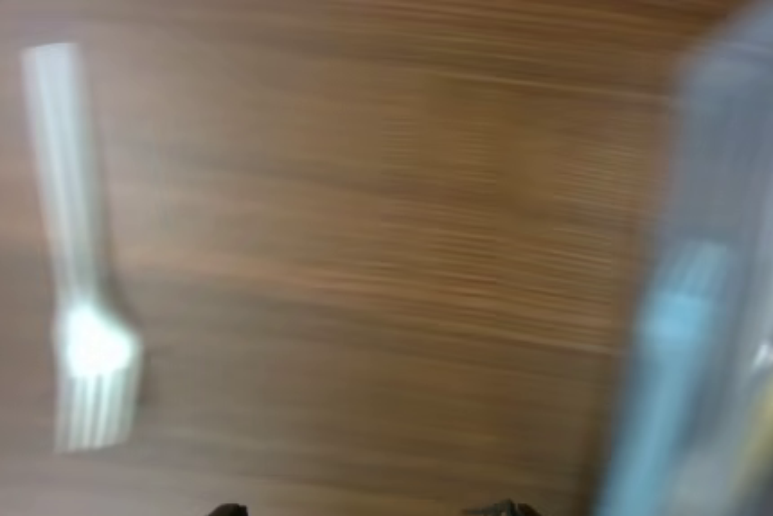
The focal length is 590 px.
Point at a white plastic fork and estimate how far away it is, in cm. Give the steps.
Pixel: (72, 252)
Edge pixels: (67, 44), (103, 447)
Size in the image = √((103 − 67)² + (447 − 44)²) = 405 px
Physical size ≈ 17.3 cm
Depth = focal length × physical size ÷ size in the image = 590 × 17.3 ÷ 405 = 25.2 cm
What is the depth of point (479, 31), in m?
0.238
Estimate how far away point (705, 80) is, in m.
0.239
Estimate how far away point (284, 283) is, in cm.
25.2
